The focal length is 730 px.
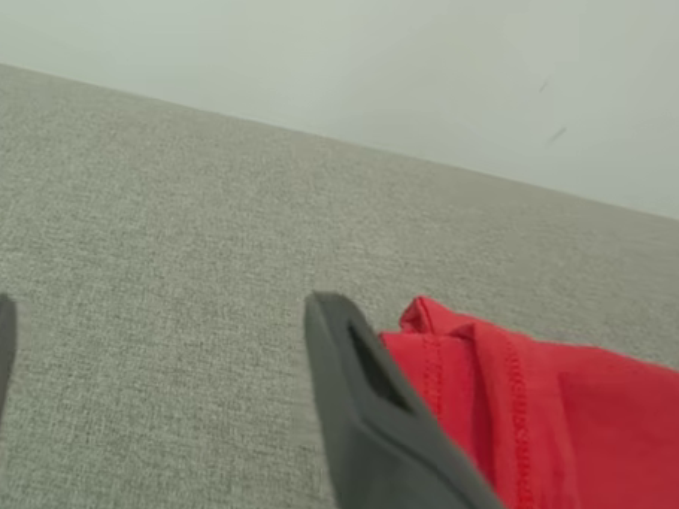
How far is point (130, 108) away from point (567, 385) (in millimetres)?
281

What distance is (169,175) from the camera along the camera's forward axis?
34.5 cm

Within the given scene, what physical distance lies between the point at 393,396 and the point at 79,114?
1.114ft

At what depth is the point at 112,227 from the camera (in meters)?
0.290

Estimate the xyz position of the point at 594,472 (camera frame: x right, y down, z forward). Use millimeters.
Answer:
(72, 63, 235)

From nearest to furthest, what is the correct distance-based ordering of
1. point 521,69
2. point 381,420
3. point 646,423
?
point 381,420 < point 646,423 < point 521,69

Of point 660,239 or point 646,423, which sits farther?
point 660,239

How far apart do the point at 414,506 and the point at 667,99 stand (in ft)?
2.210

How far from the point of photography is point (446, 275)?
34.0 centimetres

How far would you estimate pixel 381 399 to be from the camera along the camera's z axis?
0.088m

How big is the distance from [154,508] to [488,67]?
528 mm

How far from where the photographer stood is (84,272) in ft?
0.852

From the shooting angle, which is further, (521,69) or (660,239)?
(521,69)

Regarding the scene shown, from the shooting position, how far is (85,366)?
22.4 cm

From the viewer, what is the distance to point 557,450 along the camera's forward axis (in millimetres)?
228

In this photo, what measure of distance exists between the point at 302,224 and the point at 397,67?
0.328 meters

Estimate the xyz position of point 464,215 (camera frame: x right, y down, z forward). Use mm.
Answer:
(62, -20, 411)

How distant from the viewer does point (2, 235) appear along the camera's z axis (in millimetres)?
263

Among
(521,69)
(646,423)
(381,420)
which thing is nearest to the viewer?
(381,420)

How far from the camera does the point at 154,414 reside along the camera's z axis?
0.717ft

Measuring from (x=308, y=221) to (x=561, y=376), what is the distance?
0.136m

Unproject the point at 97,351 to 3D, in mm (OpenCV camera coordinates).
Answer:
(-79, 33, 231)
